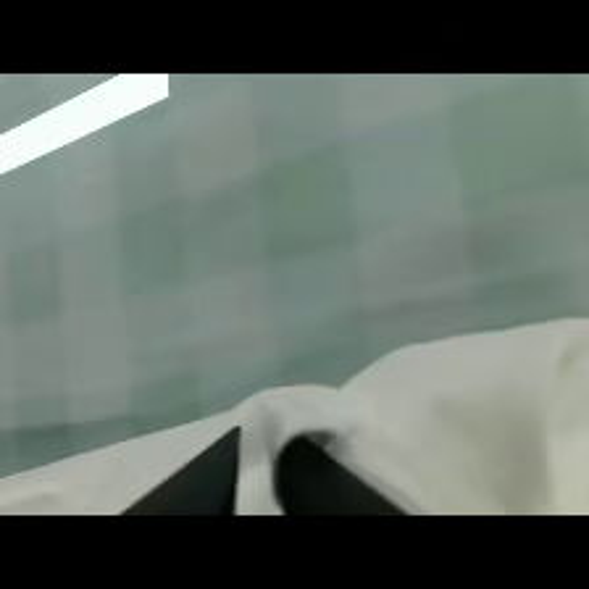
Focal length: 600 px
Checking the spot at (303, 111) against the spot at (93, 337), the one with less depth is the spot at (303, 111).
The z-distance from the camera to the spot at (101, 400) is 277 mm.
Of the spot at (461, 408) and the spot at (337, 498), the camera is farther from the spot at (461, 408).
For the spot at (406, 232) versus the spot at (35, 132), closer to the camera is the spot at (406, 232).
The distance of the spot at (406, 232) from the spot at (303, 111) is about 67 mm.
